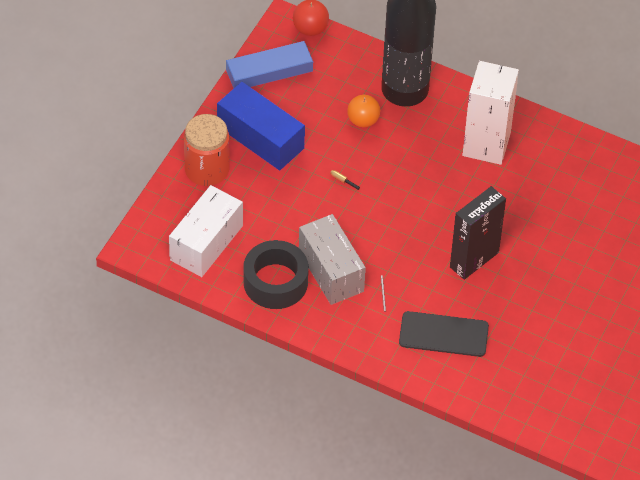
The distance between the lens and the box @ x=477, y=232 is 15 feet.
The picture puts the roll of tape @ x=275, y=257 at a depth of 15 feet.
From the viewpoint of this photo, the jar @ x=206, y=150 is 15 feet away.
